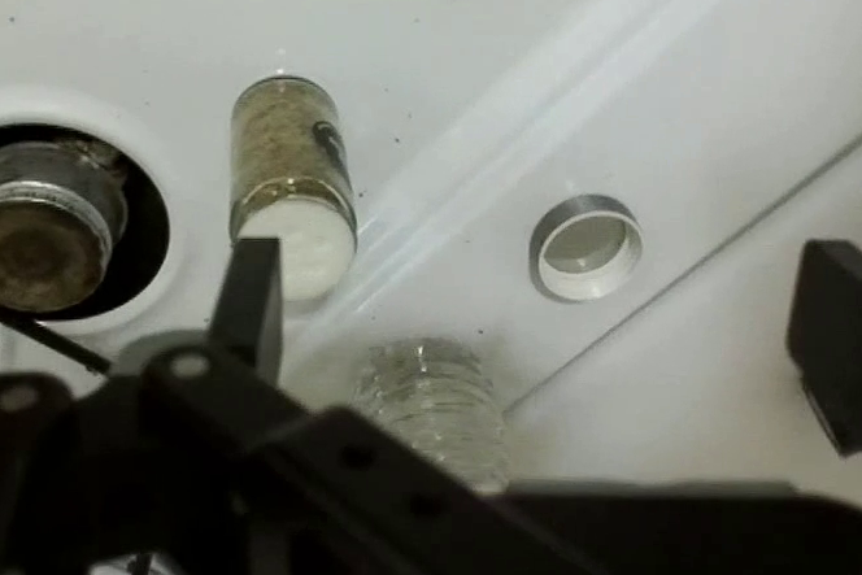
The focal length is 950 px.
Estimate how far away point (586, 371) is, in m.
0.433
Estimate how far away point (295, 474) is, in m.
0.089
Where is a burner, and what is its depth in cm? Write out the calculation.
Position in the image: (36, 247)
Edge pixels: (40, 140), (40, 313)
Size in the image = 313 - 140 = 173 px
Real size ≈ 7.3 cm
Distance = focal length · real size / size in the image = 950 · 7.3 / 173 = 40.1 cm
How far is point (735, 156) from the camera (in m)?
0.381
